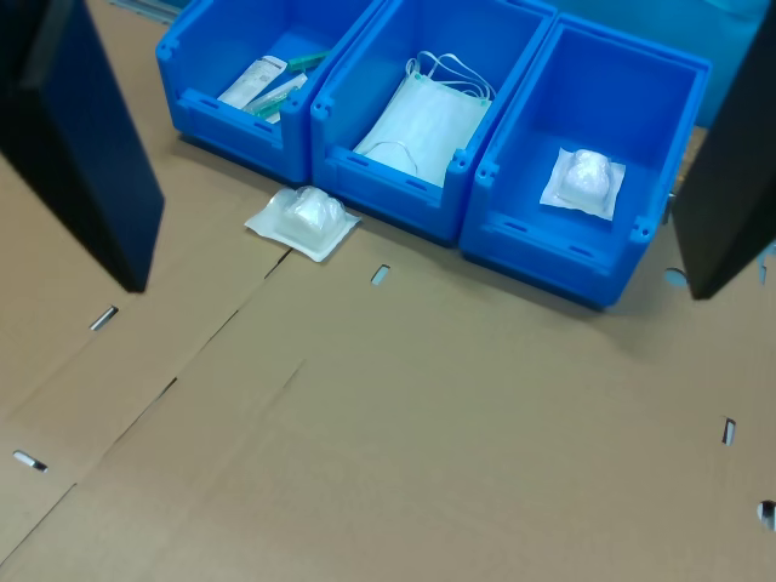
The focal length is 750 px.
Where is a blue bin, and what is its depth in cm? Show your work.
Pixel: (608, 91)
Endpoints: (537, 285), (624, 34)
Size in the image = √((624 - 537)² + (285 - 34)²) = 266 px
True size ≈ 25.5 cm
Distance from the camera = focal length × true size / size in the image = 750 × 25.5 / 266 = 71.9 cm
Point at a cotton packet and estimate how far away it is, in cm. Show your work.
Pixel: (586, 181)
Endpoints: (552, 173), (618, 190)
Size in the image = √((618 - 552)² + (190 - 173)²) = 68 px
True size ≈ 6.7 cm
Distance from the camera = focal length × true size / size in the image = 750 × 6.7 / 68 = 73.9 cm
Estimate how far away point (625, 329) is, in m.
0.670
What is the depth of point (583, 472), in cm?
56.6
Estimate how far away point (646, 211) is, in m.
0.605
